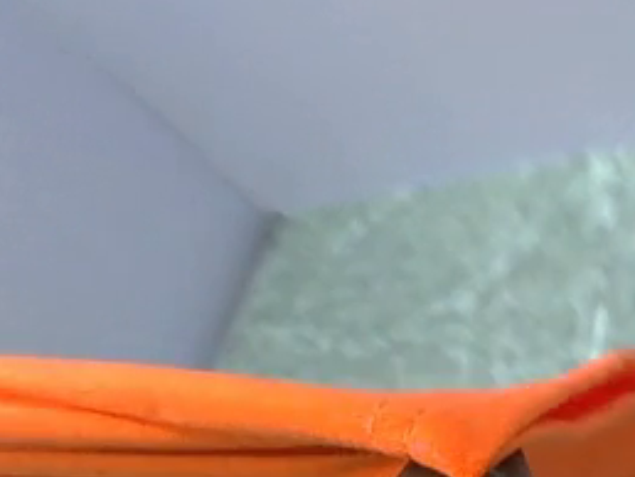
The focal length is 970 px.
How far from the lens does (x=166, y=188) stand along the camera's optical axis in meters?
1.10

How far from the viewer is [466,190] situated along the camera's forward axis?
93.5 cm

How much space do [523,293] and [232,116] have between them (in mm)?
386

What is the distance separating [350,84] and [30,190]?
0.33m

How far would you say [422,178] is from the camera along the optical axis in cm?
99.0

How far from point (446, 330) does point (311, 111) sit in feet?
0.88

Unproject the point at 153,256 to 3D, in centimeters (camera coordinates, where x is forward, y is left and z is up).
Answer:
(107.6, 16.8, -2.2)

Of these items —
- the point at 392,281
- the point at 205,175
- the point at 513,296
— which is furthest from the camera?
the point at 205,175

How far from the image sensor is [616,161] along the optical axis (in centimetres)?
81.5

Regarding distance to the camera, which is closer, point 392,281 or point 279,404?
point 279,404

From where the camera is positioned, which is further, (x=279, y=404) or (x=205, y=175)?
(x=205, y=175)

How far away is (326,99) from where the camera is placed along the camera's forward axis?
0.94 meters

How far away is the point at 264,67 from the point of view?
3.091 feet

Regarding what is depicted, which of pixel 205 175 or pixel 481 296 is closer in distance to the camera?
pixel 481 296

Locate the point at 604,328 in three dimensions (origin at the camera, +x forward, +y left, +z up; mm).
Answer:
(713, -217, -68)

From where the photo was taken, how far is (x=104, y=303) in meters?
1.03

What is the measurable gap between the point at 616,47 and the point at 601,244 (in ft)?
0.51

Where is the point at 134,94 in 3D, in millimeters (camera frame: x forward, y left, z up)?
(1073, 184, 146)

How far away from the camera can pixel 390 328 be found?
2.914 ft

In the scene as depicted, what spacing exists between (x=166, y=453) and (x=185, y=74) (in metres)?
0.86

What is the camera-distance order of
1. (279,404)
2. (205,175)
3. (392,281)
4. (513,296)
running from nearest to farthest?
(279,404) < (513,296) < (392,281) < (205,175)

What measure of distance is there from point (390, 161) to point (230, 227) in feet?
0.80

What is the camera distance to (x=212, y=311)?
111.7cm
